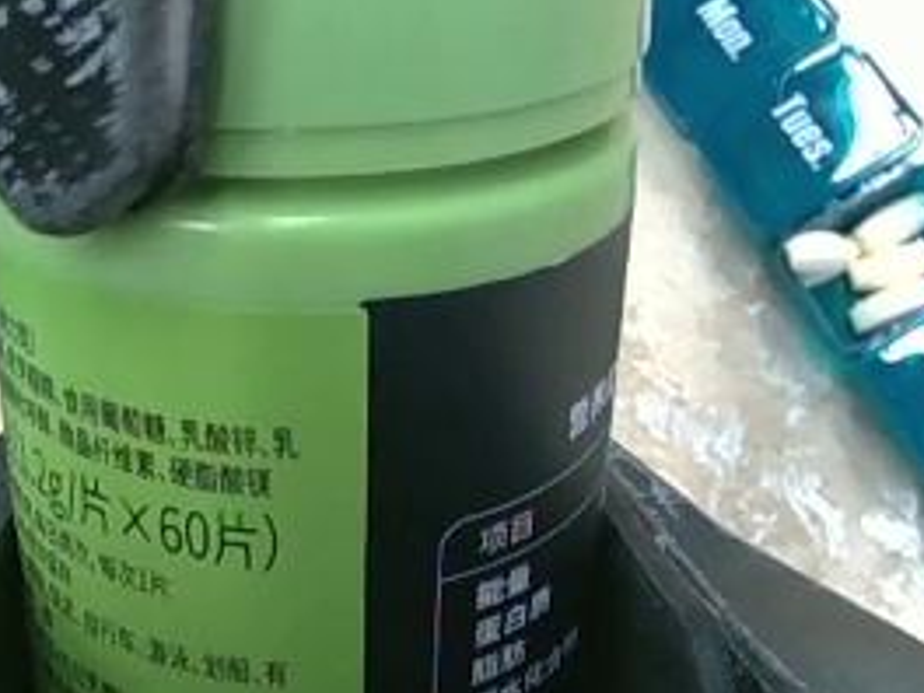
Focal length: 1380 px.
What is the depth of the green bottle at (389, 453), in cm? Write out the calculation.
Physical span ~ 4.4 cm
Edges: (9, 425), (606, 469)
Span in the image = sqrt((606 - 9)**2 + (469 - 425)**2) = 599 px
Distance = focal length * physical span / span in the image = 1380 * 4.4 / 599 = 10.1 cm
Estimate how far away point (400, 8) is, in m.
0.08
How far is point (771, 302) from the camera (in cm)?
29.4
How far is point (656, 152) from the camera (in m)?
0.31
